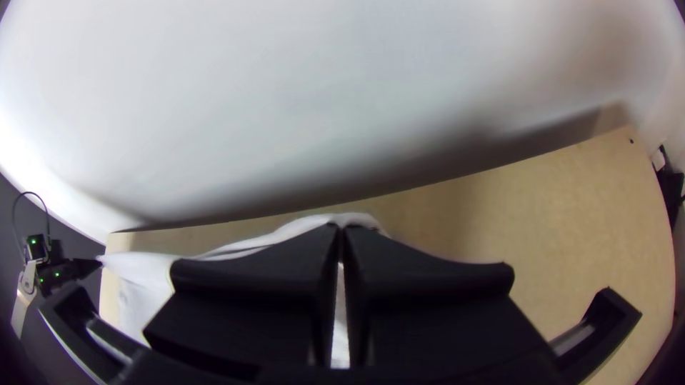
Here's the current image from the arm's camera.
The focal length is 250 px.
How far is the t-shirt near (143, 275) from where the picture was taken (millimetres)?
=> About 273 mm
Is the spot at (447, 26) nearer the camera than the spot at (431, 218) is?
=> Yes
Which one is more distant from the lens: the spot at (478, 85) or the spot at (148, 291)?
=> The spot at (148, 291)
